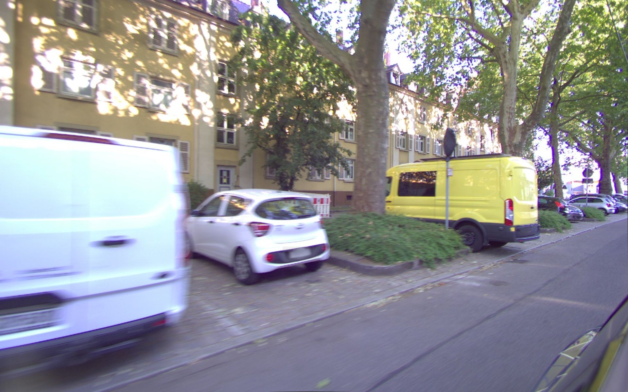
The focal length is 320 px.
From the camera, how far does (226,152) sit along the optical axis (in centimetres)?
1817

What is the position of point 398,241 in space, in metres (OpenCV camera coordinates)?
(1.77, 0.95, 6.49)

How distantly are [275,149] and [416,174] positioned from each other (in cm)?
999

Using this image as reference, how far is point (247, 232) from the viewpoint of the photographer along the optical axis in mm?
5245

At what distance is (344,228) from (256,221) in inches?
116

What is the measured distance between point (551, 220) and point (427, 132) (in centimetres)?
1984

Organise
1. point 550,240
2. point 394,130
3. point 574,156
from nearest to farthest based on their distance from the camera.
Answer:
point 550,240, point 394,130, point 574,156

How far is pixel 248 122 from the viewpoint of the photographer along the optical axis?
1899 centimetres

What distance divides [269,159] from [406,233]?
11.5m

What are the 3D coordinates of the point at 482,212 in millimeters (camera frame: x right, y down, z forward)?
(4477, 511, 8414)

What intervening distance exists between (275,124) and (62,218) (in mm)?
14059

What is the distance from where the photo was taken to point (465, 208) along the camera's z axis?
8.77 m

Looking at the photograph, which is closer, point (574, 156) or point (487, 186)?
point (487, 186)

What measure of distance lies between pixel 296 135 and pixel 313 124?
1867 millimetres

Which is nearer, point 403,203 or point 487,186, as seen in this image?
point 487,186

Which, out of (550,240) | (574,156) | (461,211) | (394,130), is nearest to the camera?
(461,211)

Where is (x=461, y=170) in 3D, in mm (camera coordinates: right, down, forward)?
(4178, -586, 8967)

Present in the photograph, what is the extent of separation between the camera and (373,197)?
8.22 meters

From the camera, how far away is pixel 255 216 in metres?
5.26

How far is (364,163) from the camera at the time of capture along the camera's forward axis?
8.26 metres

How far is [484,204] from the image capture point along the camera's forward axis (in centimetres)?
837

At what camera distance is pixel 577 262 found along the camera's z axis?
7359 mm

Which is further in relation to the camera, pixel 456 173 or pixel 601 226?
pixel 601 226
